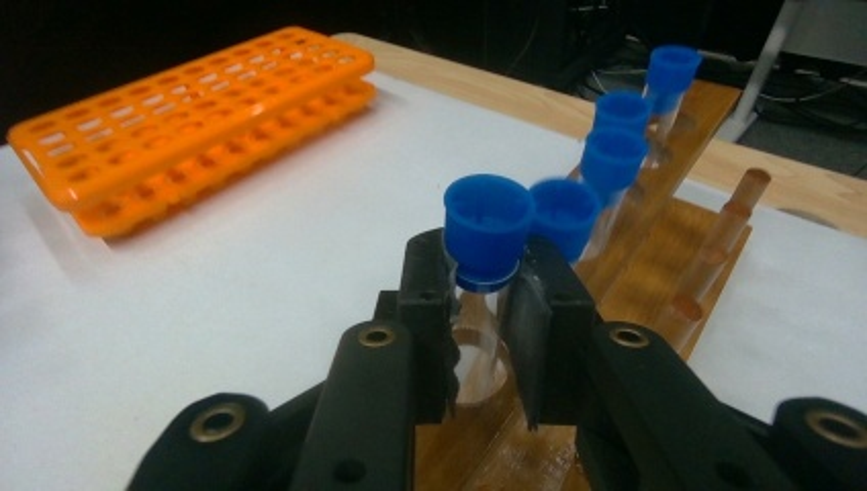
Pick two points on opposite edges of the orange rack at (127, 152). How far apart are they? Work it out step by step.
Real size ~ 22.9 cm
Edge pixels: (41, 189), (366, 73)
Size in the image = sqrt((366 - 41)**2 + (189 - 73)**2) = 345 px
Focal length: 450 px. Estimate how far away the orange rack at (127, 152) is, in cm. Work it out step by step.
Depth = focal length * real size / size in the image = 450 * 22.9 / 345 = 29.9 cm
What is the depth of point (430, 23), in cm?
144.8
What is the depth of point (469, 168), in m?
0.323
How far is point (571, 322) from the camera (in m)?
0.072
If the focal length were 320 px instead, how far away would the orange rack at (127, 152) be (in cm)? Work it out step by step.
Depth = focal length * real size / size in the image = 320 * 22.9 / 345 = 21.2 cm
